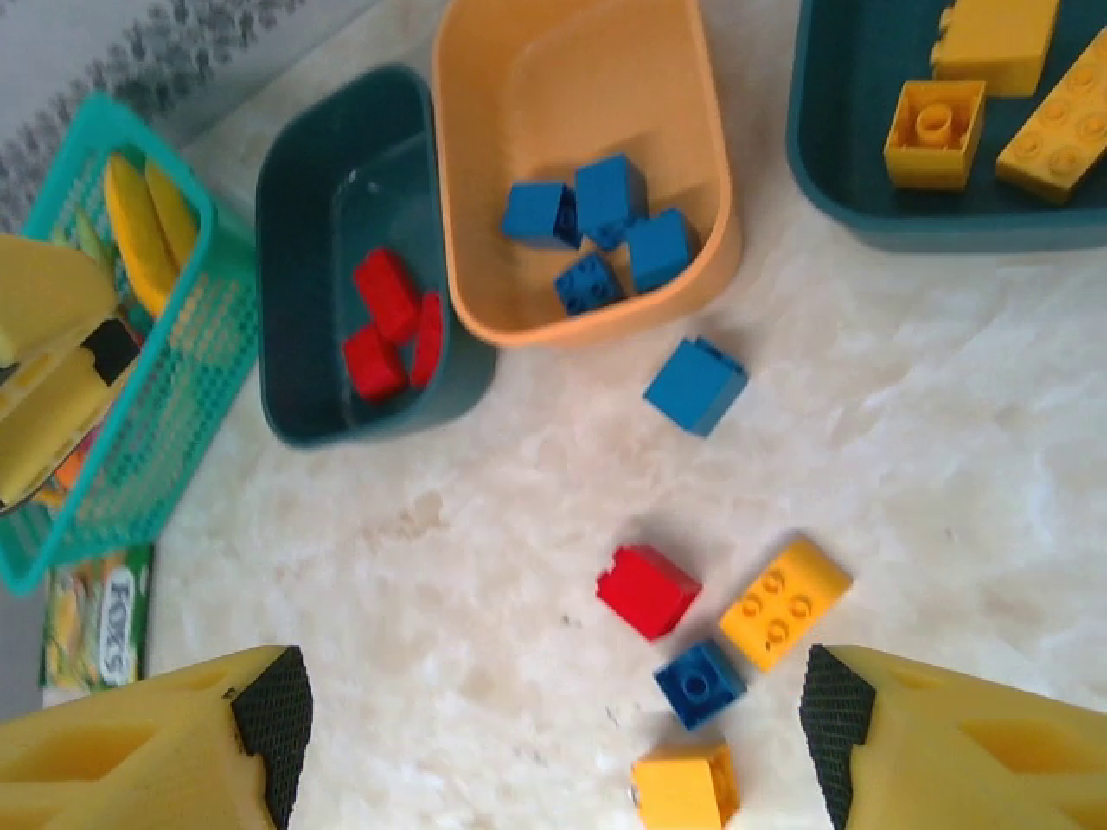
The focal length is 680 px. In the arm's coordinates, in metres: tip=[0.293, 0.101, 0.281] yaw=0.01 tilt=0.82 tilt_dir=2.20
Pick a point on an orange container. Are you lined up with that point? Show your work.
Orange container: at (547, 87)
Going straight down, the gripper lands at: (852, 587)
Gap right in the picture ≈ -0.161 m
Gap up in the picture ≈ 0.320 m
Picture right, in the arm's axes = (cos(yaw), sin(yaw)) = (cos(0.01), sin(0.01)) = (1.000, 0.010)
Picture up, in the arm's axes = (-sin(yaw), cos(yaw)) = (-0.010, 1.000)
Move = gap right · picture right + gap up · picture up = -0.161 · (1.000, 0.010) + 0.320 · (-0.010, 1.000) = (-0.164, 0.318) m
New position = tip + move = (0.293, 0.101) + (-0.164, 0.318) = (0.129, 0.419) m
Distance to move = √((-0.164)² + 0.318²) = 0.358 m
Lined up (within 0.02 m)? 0.358 ≥ 0.02, so no
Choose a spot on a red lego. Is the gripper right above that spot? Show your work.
Red lego: at (644, 588)
Going straight down, the gripper lands at: (852, 587)
Gap right in the picture ≈ -0.093 m
Gap up in the picture ≈ -0.001 m
Picture right, in the arm's axes = (cos(yaw), sin(yaw)) = (cos(0.01), sin(0.01)) = (1.000, 0.010)
Picture up, in the arm's axes = (-sin(yaw), cos(yaw)) = (-0.010, 1.000)
Move = gap right · picture right + gap up · picture up = -0.093 · (1.000, 0.010) + (-0.001) · (-0.010, 1.000) = (-0.093, -0.002) m
New position = tip + move = (0.293, 0.101) + (-0.093, -0.002) = (0.200, 0.099) m
Distance to move = √((-0.093)² + (-0.002)²) = 0.093 m
Lined up (within 0.02 m)? 0.093 ≥ 0.02, so no
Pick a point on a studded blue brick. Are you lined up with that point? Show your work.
Studded blue brick: at (609, 185)
Going straight down, the gripper lands at: (852, 587)
Gap right in the picture ≈ -0.103 m
Gap up in the picture ≈ 0.216 m
Picture right, in the arm's axes = (cos(yaw), sin(yaw)) = (cos(0.01), sin(0.01)) = (1.000, 0.010)
Picture up, in the arm's axes = (-sin(yaw), cos(yaw)) = (-0.010, 1.000)
Move = gap right · picture right + gap up · picture up = -0.103 · (1.000, 0.010) + 0.216 · (-0.010, 1.000) = (-0.105, 0.215) m
New position = tip + move = (0.293, 0.101) + (-0.105, 0.215) = (0.188, 0.316) m
Distance to move = √((-0.105)² + 0.215²) = 0.239 m
Lined up (within 0.02 m)? 0.239 ≥ 0.02, so no
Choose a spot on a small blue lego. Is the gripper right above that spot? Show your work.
Small blue lego: at (697, 384)
Going straight down, the gripper lands at: (852, 587)
Gap right in the picture ≈ -0.061 m
Gap up in the picture ≈ 0.100 m
Picture right, in the arm's axes = (cos(yaw), sin(yaw)) = (cos(0.01), sin(0.01)) = (1.000, 0.010)
Picture up, in the arm's axes = (-sin(yaw), cos(yaw)) = (-0.010, 1.000)
Move = gap right · picture right + gap up · picture up = -0.061 · (1.000, 0.010) + 0.100 · (-0.010, 1.000) = (-0.062, 0.099) m
New position = tip + move = (0.293, 0.101) + (-0.062, 0.099) = (0.231, 0.200) m
Distance to move = √((-0.062)² + 0.099²) = 0.117 m
Lined up (within 0.02 m)? 0.117 ≥ 0.02, so no
